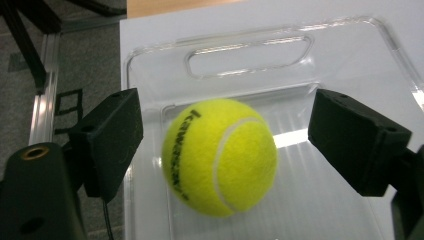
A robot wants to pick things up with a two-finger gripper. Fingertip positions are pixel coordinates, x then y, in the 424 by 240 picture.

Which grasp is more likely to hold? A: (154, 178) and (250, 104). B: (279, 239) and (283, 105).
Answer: A

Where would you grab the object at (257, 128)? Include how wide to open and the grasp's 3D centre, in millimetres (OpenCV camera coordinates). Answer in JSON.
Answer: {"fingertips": [[153, 160], [288, 157]], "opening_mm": 90, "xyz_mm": [6, 26, 144]}

